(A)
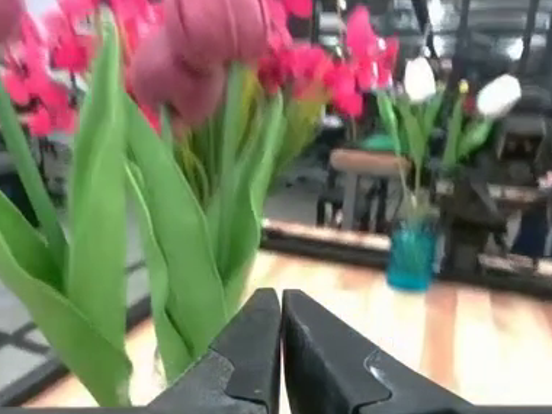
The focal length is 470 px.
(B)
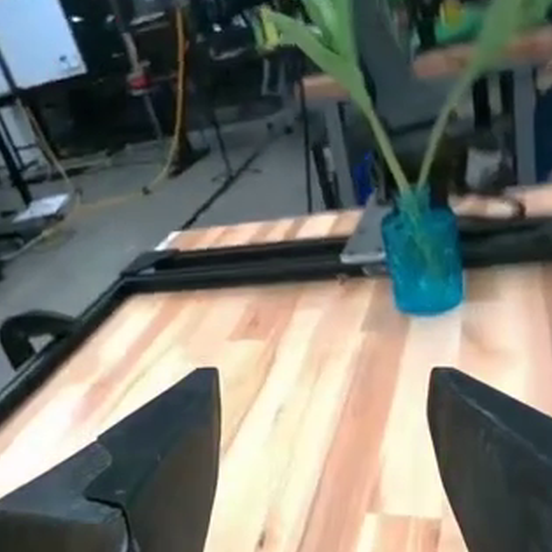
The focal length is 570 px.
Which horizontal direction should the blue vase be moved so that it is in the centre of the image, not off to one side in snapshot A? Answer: Left.
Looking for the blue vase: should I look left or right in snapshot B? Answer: Right.
